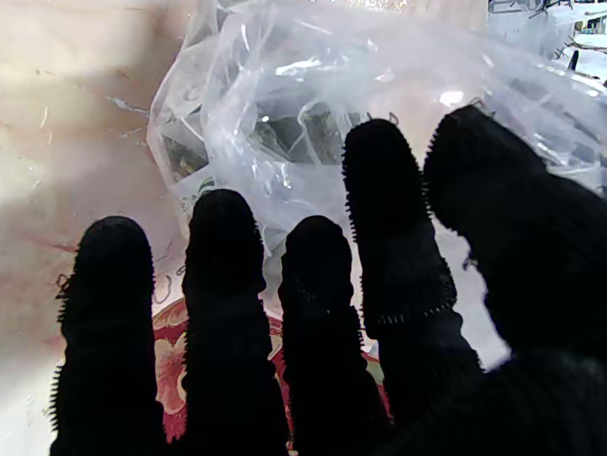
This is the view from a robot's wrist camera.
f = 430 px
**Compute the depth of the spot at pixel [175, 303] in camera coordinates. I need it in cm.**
Around 28.1 cm

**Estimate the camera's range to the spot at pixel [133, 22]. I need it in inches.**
Around 9.2 in

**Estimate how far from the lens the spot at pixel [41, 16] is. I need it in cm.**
Around 19.4 cm

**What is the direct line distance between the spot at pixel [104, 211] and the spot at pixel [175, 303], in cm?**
Around 7.8 cm

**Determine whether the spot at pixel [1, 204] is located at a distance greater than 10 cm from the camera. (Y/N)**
Y

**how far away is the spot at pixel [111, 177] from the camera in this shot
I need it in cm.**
Around 23.4 cm

